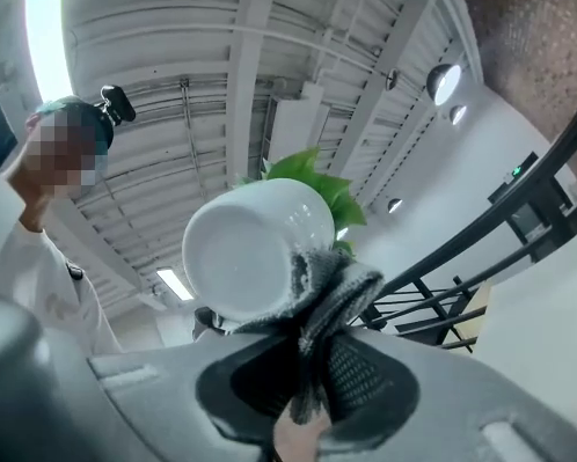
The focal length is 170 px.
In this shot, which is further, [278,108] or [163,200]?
[163,200]

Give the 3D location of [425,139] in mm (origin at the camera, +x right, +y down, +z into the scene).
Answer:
(3876, -2724, 3798)

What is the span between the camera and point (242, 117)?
136.2 centimetres

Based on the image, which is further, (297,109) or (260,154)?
(260,154)

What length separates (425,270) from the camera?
0.75m

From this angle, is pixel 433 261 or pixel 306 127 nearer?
pixel 433 261

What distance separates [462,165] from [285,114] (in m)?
5.04

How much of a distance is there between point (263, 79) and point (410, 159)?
5.09 meters

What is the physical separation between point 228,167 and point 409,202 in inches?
218.29

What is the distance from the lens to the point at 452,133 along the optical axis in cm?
312.3

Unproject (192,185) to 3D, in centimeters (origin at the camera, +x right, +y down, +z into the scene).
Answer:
(-114.2, -53.3, 196.3)

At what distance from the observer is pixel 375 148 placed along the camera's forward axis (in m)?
3.42

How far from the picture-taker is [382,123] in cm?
278.5

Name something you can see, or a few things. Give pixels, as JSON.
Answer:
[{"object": "grey knitted cloth", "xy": [329, 288]}]

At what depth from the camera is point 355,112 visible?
2.24 m

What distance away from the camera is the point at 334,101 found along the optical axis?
6.462 ft

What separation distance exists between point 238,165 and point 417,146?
17.246ft

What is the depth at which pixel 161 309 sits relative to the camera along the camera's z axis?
291.7 cm
